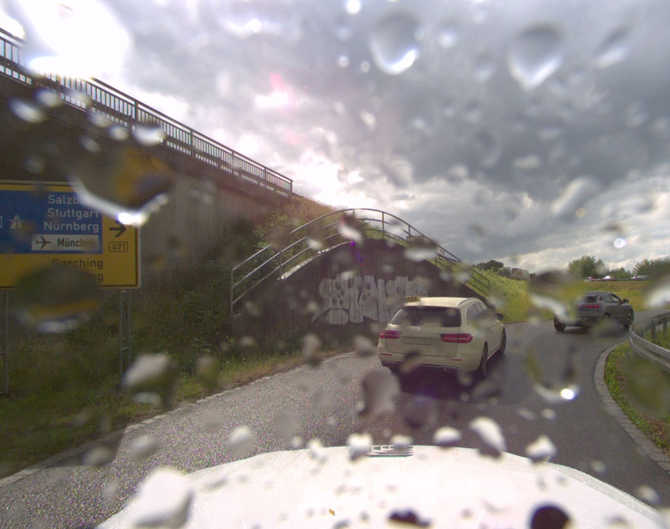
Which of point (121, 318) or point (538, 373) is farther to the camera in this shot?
point (121, 318)

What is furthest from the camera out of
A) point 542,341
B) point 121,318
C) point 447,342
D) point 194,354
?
point 542,341

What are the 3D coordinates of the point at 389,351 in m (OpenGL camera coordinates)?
(0.97, -1.49, -6.55)

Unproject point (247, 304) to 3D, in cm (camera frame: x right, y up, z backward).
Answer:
(-235, -111, -1100)

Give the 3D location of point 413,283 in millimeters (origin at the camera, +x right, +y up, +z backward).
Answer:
(3545, -826, -16994)

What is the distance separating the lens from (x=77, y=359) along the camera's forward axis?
8.51m

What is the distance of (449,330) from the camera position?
20.0ft

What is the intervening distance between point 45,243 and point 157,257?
1727 millimetres

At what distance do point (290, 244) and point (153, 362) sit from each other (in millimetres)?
7450

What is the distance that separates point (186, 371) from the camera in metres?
8.16

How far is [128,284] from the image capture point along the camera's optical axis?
7.16 m

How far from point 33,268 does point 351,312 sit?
364 inches

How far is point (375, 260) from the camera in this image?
15537mm

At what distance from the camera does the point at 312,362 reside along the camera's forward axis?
8743mm

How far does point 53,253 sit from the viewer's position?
23.4 feet

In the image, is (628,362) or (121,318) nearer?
(628,362)

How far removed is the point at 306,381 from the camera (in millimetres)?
6814

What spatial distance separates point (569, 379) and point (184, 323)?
914 centimetres

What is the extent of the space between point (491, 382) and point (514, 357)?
8.22ft

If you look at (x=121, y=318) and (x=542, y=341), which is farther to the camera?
(x=542, y=341)

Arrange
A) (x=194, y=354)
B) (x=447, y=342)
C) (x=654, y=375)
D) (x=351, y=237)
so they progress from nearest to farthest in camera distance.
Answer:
(x=447, y=342) → (x=654, y=375) → (x=194, y=354) → (x=351, y=237)

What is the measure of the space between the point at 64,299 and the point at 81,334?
15.5 ft

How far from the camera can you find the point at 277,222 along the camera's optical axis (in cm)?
1536
